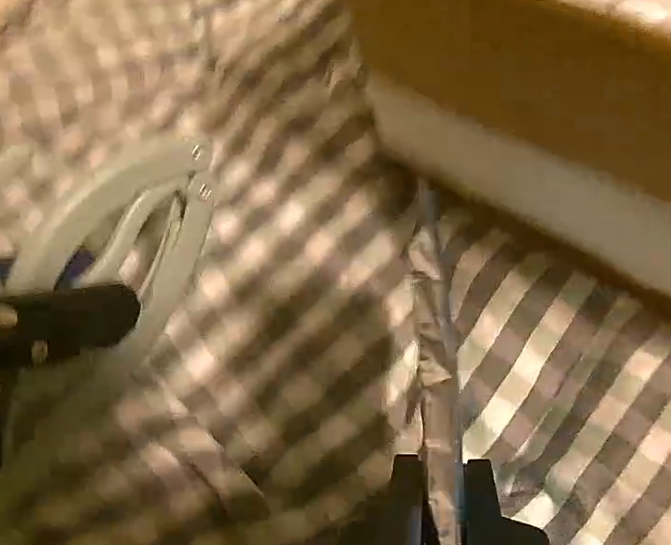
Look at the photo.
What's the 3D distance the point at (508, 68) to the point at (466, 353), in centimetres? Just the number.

9.3

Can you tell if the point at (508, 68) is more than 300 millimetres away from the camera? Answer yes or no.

no

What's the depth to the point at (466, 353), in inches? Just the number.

7.1

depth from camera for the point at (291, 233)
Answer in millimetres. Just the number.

212

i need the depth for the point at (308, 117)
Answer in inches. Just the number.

9.2

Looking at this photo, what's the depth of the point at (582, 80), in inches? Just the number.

4.4

